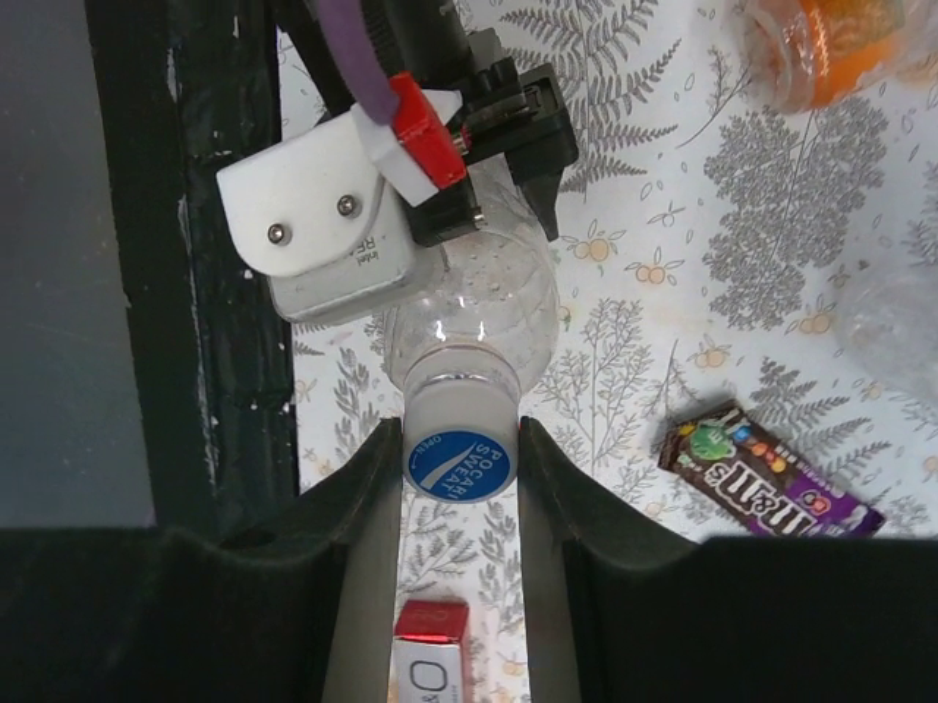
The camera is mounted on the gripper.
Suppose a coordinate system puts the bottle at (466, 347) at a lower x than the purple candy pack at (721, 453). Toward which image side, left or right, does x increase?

Right.

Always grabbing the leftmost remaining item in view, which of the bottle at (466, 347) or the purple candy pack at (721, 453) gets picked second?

The purple candy pack.

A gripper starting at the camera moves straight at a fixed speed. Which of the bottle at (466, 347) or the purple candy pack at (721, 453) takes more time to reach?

The purple candy pack.

